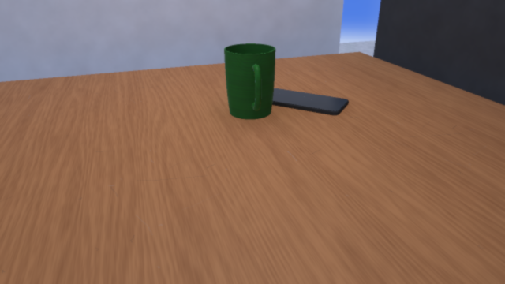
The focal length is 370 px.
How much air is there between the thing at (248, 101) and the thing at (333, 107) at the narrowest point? 1.0 cm.
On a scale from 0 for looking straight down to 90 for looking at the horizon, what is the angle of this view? 64°.
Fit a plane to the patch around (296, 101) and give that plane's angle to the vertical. 88°.
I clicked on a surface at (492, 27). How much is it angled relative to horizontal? 90°.
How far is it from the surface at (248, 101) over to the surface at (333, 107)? 15.4 cm.
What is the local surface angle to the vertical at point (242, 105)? 5°.
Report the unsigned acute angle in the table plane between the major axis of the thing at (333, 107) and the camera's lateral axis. 28°.
